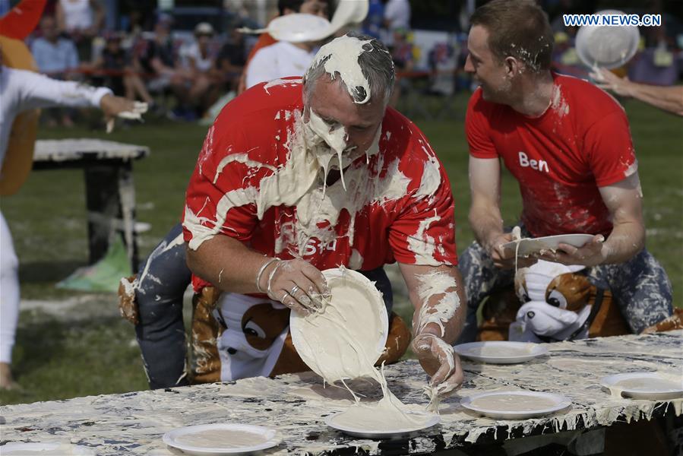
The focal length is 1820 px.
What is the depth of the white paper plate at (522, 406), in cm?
516.8
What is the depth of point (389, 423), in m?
4.76
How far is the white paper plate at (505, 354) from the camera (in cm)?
638.8
